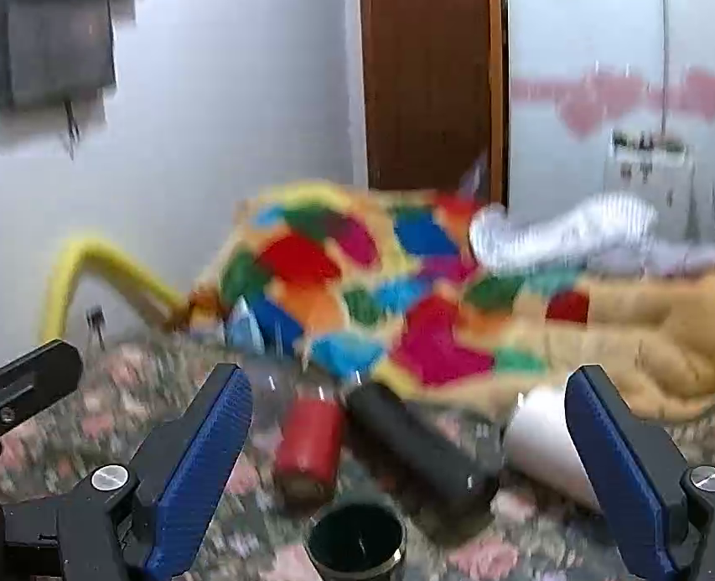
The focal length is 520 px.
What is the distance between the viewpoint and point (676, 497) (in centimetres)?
6.7

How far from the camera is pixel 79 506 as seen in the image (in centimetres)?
6.9

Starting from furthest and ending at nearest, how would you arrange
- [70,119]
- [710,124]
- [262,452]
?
1. [710,124]
2. [70,119]
3. [262,452]

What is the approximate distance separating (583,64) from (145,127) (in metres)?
1.785

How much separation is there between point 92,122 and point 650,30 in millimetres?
2169

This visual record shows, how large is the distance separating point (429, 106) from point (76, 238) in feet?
7.026

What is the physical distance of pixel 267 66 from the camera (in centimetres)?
224.4

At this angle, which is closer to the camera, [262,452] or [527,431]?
[527,431]

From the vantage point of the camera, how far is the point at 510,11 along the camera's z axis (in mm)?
1957

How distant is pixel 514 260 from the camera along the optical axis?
1101mm

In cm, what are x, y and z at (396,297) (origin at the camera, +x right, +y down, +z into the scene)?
(7.9, 1.4, 106.5)

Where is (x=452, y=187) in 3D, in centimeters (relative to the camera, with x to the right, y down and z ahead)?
(56.4, -61.5, 302.5)

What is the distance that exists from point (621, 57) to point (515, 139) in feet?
2.039

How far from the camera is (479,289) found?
1019mm

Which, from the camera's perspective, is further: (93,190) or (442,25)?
(442,25)

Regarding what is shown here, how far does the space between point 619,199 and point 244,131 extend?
1.608 meters

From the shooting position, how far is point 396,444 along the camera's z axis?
0.482m

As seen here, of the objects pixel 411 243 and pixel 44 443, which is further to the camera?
pixel 411 243

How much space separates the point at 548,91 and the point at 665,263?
1.482 m

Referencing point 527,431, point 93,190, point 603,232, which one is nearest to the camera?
point 527,431

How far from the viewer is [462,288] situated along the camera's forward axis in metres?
1.029

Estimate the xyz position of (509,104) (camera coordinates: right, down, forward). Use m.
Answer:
(0.672, -0.827, 2.139)

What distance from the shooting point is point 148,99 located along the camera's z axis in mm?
1629
